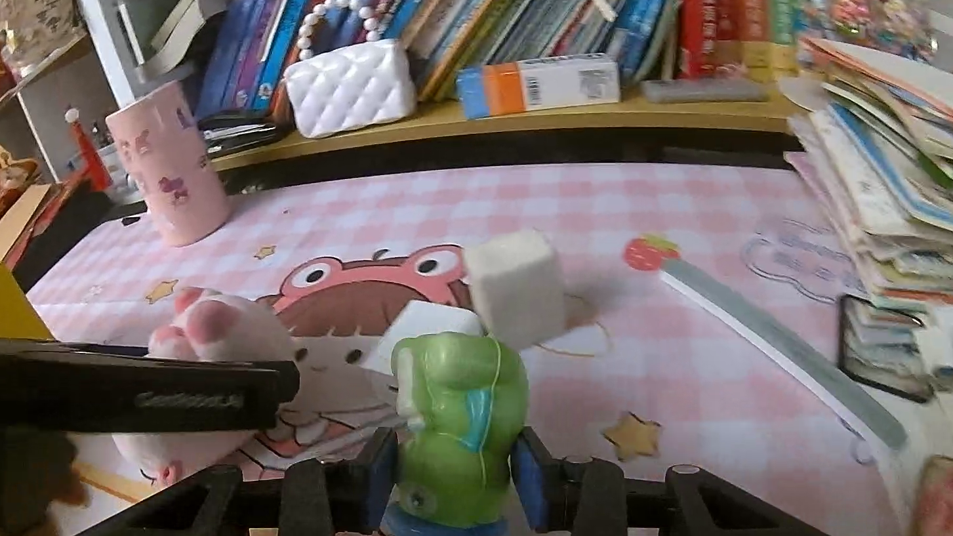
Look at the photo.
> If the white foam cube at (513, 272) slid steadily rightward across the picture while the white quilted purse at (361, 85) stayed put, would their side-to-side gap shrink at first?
no
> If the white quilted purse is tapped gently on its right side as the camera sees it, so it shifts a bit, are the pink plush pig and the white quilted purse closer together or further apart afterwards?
closer together
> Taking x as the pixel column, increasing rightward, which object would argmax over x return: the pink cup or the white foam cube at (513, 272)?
the white foam cube
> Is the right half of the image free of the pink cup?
yes
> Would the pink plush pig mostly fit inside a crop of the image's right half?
no
